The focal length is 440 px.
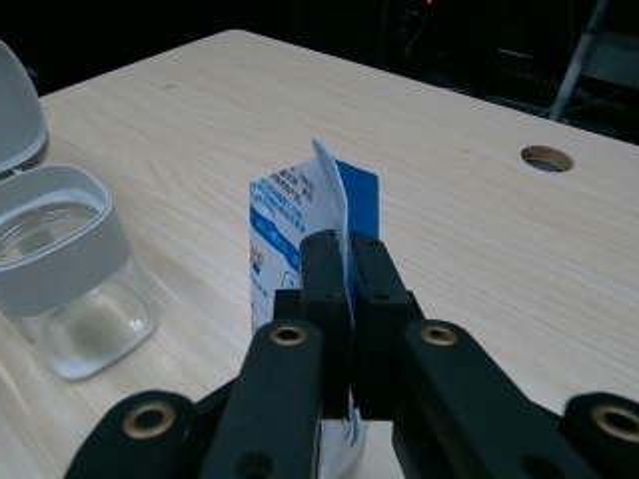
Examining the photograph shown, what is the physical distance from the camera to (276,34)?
62.97 inches

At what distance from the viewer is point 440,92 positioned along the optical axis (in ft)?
1.817

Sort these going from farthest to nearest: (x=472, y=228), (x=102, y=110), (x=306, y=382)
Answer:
(x=102, y=110), (x=472, y=228), (x=306, y=382)

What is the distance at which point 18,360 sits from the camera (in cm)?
26.8

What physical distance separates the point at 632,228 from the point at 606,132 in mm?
1554

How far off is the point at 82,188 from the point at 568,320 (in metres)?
0.323

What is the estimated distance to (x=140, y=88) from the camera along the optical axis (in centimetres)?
56.0

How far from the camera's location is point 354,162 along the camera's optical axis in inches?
17.17

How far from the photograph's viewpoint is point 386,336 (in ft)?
0.255

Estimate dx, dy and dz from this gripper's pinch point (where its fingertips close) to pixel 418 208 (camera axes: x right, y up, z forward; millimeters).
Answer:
(82, 34, 272)

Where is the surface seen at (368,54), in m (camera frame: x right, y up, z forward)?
(0.191, 0.728, 1.714)

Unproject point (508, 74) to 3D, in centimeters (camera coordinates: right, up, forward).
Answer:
(86.4, 75.7, 202.1)

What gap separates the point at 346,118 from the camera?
1.650 ft

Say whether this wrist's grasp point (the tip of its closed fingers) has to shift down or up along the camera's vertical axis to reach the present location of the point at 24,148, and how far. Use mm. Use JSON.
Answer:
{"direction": "up", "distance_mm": 60}

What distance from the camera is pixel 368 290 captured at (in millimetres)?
81

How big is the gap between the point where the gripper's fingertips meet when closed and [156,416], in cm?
6.5

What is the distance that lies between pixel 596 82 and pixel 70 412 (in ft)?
6.609

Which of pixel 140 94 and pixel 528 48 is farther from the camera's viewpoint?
pixel 528 48

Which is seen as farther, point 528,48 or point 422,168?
point 528,48

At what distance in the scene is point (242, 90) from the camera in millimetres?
555

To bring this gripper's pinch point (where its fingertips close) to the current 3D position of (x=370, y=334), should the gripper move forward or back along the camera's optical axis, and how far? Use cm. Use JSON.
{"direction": "back", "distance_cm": 3.5}

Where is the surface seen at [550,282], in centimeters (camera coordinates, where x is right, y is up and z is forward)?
(16.8, -3.1, 32.3)

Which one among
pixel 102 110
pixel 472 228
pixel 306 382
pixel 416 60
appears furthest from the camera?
pixel 416 60

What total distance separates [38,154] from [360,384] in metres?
0.256

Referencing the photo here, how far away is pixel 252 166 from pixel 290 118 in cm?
10.5

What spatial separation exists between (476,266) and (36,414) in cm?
30.7

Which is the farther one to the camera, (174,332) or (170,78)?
(170,78)
